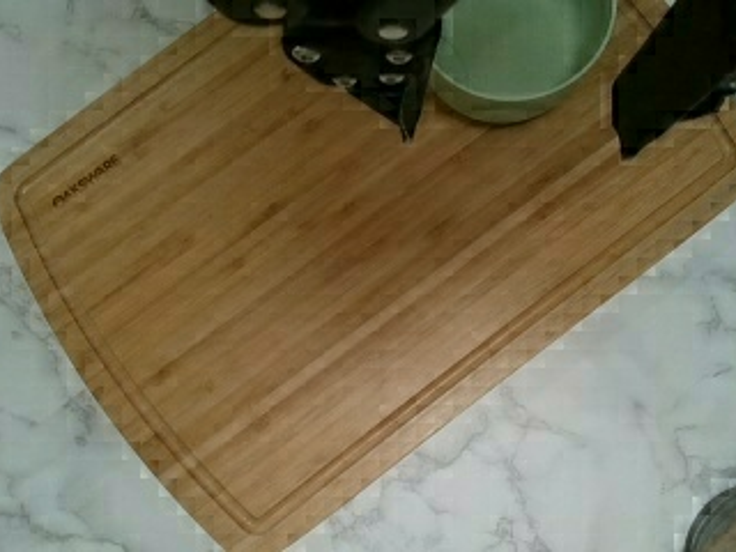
1. From where this photo was taken, how far away is the board @ <343, 300>?
16.9 inches.
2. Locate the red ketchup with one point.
Not in view.
3. Pixel <70, 433> is how far from the camera?
17.5 inches.
